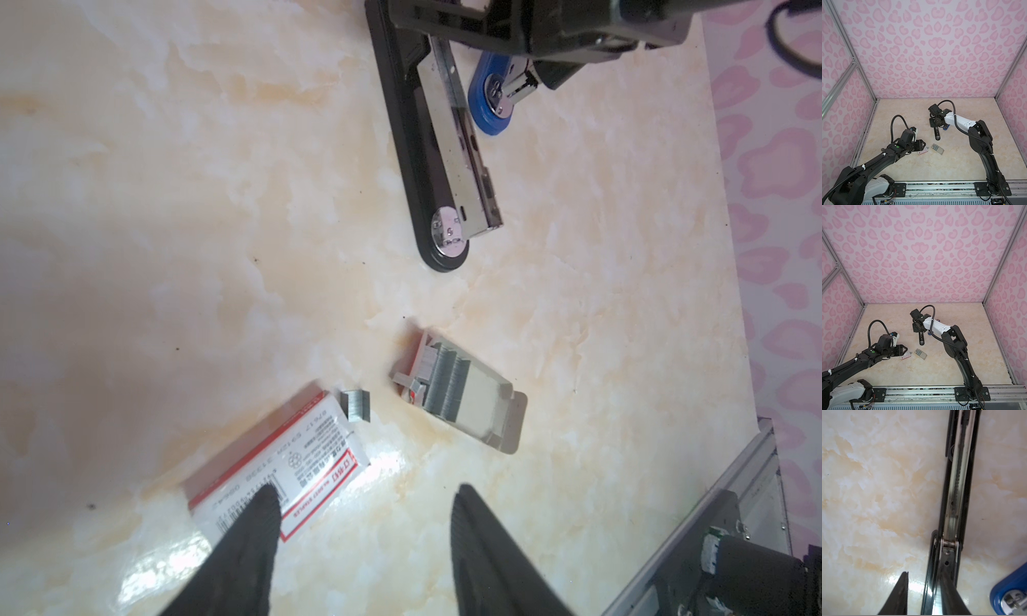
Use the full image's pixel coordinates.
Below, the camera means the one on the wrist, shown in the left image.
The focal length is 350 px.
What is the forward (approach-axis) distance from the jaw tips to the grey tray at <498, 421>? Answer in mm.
Roughly 109 mm.
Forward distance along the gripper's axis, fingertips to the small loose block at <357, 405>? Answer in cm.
7.4 cm forward.
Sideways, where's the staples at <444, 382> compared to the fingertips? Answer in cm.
Estimate: 4.8 cm to the right.
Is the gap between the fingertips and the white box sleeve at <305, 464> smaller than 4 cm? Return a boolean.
false
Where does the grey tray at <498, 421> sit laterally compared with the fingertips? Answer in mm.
Best guess: 90 mm to the right.
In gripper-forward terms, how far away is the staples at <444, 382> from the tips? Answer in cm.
Roughly 9.9 cm ahead of the tips.
